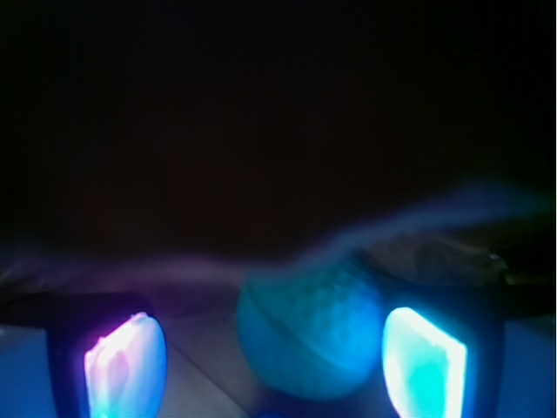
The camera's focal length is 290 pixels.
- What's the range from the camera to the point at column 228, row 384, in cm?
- around 8.7 cm
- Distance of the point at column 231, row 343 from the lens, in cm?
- around 9.1 cm
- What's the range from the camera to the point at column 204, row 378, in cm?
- around 8.8 cm
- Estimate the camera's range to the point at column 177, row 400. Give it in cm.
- around 8.6 cm
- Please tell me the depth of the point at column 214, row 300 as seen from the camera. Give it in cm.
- around 9.3 cm
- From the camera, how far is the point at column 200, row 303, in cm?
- around 9.3 cm
